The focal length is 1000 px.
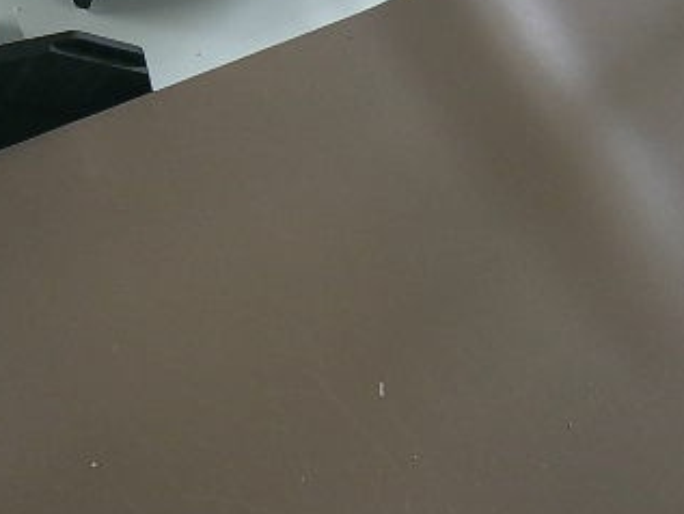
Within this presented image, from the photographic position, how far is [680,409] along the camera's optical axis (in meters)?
0.523

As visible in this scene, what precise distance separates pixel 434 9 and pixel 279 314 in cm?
20.4

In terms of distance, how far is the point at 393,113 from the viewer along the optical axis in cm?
56.3

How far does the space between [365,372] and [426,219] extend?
0.091m

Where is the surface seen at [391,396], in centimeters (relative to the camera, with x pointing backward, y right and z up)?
(-51.4, 2.5, -7.1)

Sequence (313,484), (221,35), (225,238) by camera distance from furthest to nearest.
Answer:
1. (221,35)
2. (225,238)
3. (313,484)

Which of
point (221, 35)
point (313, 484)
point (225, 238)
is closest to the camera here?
point (313, 484)

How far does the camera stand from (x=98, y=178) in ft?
1.767

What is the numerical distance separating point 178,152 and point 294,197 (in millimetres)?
69

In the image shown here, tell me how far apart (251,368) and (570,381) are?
16.5 centimetres

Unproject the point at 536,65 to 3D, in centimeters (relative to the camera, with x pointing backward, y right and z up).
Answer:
(-57.7, 11.2, 11.0)

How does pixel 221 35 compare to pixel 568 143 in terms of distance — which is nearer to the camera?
pixel 568 143

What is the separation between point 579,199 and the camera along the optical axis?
0.555m

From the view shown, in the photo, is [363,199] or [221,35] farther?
[221,35]

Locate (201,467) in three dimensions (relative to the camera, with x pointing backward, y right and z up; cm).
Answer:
(-49.7, -6.9, -10.3)

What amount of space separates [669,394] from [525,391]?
75 mm

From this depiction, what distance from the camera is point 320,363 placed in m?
0.517

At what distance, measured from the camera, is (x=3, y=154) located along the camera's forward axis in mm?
539

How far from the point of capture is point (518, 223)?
1.797 feet

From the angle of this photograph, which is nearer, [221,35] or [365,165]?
[365,165]

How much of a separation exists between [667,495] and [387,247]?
0.188m

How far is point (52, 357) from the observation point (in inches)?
20.01

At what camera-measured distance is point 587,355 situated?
0.528m
